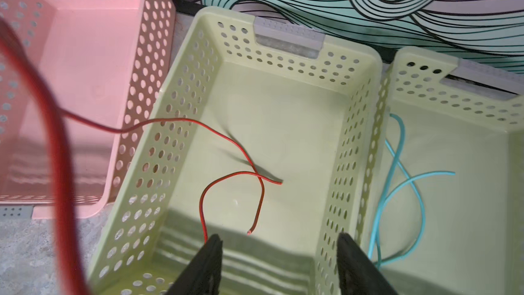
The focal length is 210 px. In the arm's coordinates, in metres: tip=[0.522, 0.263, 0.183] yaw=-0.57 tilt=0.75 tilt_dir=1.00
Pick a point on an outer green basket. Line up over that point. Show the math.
Outer green basket: at (300, 107)
Spot straight below the gripper: (276, 212)
Gap right in the picture ≈ 0.033 m
Gap up in the picture ≈ 0.128 m
Picture right, in the arm's axes = (cos(yaw), sin(yaw)) = (cos(-0.57), sin(-0.57)) = (0.842, -0.540)
Picture up, in the arm's axes = (-sin(yaw), cos(yaw)) = (0.540, 0.842)
Move = gap right * picture right + gap up * picture up = 0.033 * (0.842, -0.540) + 0.128 * (0.540, 0.842) = (0.097, 0.090) m
New position = tip + move = (0.522, 0.263) + (0.097, 0.090) = (0.619, 0.353) m
Length of the move = sqrt(0.097^2 + 0.090^2) = 0.132 m
Lined up before the move (within 0.02 m)? 0.132 >= 0.02, so no
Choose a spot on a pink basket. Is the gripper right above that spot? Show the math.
Pink basket: at (93, 25)
Spot straight below the gripper: (276, 212)
Gap right in the picture ≈ -0.282 m
Gap up in the picture ≈ 0.255 m
Picture right, in the arm's axes = (cos(yaw), sin(yaw)) = (cos(-0.57), sin(-0.57)) = (0.842, -0.540)
Picture up, in the arm's axes = (-sin(yaw), cos(yaw)) = (0.540, 0.842)
Move = gap right * picture right + gap up * picture up = -0.282 * (0.842, -0.540) + 0.255 * (0.540, 0.842) = (-0.100, 0.367) m
New position = tip + move = (0.522, 0.263) + (-0.100, 0.367) = (0.422, 0.630) m
Length of the move = sqrt((-0.100)^2 + 0.367^2) = 0.380 m
Lined up (within 0.02 m)? 0.380 >= 0.02, so no
